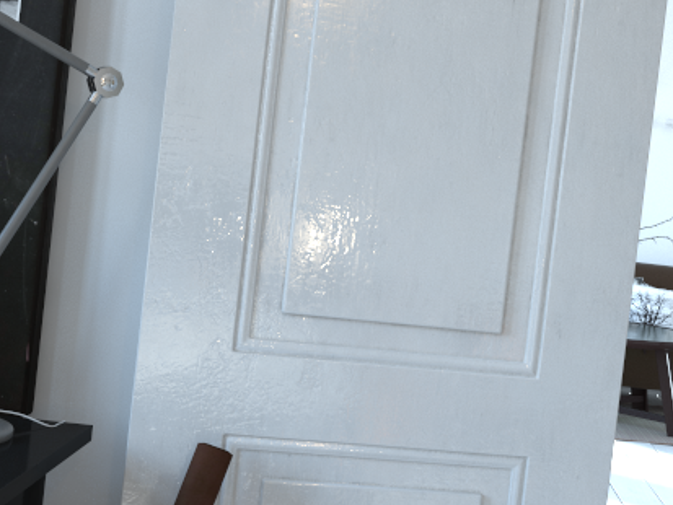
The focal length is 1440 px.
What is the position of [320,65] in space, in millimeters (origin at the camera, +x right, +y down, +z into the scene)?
(-20, -249, 1950)

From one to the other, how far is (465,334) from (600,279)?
8.1 inches

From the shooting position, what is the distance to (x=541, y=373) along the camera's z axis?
2.00 meters

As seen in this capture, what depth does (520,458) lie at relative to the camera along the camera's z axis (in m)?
2.01

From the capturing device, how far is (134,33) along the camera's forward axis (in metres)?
2.11

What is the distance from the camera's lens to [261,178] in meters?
1.95

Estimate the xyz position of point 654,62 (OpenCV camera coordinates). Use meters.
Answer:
(0.44, -0.27, 1.99)

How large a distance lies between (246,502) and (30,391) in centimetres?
36

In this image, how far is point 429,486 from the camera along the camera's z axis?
2.00 metres

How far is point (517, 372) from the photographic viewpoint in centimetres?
200

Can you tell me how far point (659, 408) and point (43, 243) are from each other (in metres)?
6.79

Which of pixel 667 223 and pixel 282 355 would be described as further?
pixel 667 223

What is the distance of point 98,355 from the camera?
2135mm

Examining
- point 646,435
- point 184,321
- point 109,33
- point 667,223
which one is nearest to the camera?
point 184,321

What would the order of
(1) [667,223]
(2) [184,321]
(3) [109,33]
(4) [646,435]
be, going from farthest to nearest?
(1) [667,223] > (4) [646,435] > (3) [109,33] > (2) [184,321]

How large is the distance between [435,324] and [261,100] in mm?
384

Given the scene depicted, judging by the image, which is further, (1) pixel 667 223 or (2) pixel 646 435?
(1) pixel 667 223

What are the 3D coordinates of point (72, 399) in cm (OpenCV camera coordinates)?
(-37, 21, 214)

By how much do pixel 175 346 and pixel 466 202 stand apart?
43cm

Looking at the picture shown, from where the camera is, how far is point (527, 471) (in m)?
2.01

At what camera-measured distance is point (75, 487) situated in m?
2.15

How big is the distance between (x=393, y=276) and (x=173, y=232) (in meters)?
0.30

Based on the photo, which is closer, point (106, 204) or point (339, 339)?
point (339, 339)
